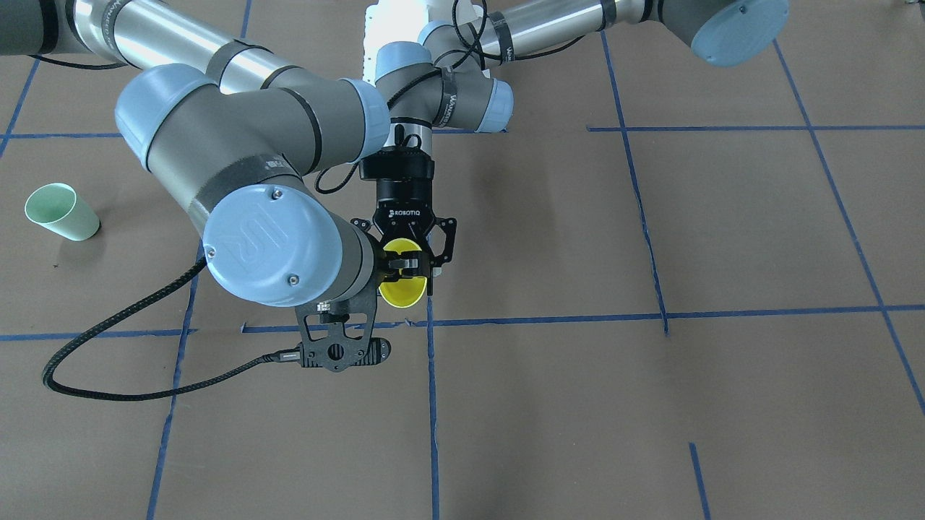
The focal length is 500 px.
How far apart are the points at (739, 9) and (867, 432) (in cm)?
67.8
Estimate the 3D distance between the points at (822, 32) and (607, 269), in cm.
85.7
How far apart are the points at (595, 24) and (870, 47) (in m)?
0.82
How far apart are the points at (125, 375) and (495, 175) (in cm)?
70.7
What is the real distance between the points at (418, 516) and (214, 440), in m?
0.32
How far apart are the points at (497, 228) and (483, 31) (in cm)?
33.3
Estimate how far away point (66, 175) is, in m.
0.92
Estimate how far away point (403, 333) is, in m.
0.82
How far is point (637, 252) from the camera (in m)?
0.91
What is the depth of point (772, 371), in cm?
82.5
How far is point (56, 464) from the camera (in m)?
0.72
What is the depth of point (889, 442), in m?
0.79
